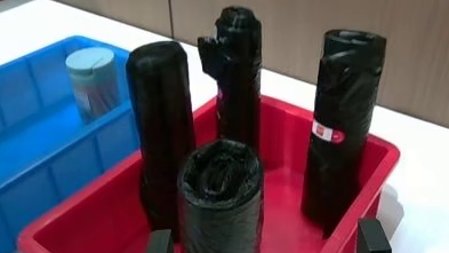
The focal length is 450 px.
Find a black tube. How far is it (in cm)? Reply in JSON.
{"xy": [223, 175], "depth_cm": 20.6}
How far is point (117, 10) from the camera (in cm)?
75.2
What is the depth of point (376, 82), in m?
0.329
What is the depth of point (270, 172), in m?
0.440
